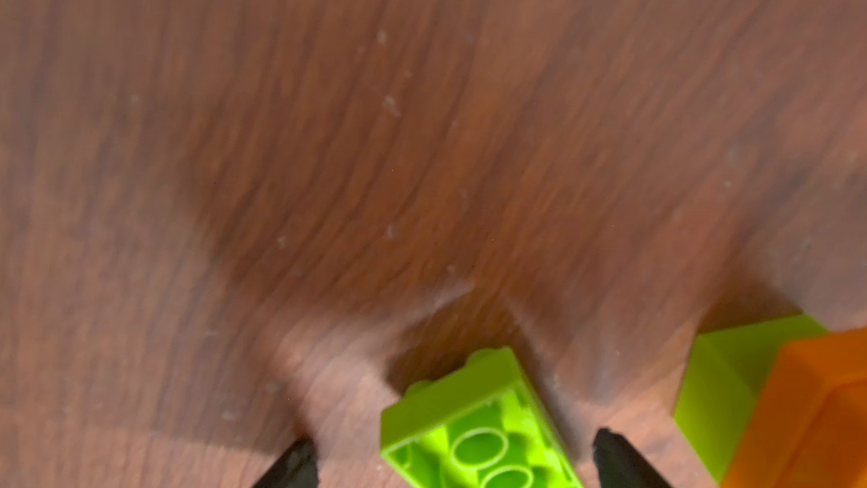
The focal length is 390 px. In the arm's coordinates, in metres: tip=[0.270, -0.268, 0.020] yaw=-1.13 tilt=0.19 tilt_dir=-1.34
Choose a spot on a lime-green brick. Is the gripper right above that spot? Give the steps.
Lime-green brick: pixel (491, 465)
Going straight down, the gripper lands at: (462, 448)
Error right in the image ≈ 0.005 m
Error up in the image ≈ -0.003 m
Image right, in the arm's axes = (cos(yaw), sin(yaw)) = (cos(-1.13), sin(-1.13)) = (0.427, -0.904)
Image up, in the arm's axes = (-sin(yaw), cos(yaw)) = (0.904, 0.427)
Move = error right * image right + error up * image up = 0.005 * (0.427, -0.904) + (-0.003) * (0.904, 0.427) = (-0.001, -0.006) m
New position = tip + move = (0.270, -0.268) + (-0.001, -0.006) = (0.269, -0.274) m
Distance to move = sqrt((-0.001)^2 + (-0.006)^2) = 0.006 m
Lined up (within 0.02 m)? 0.006 < 0.02, so yes
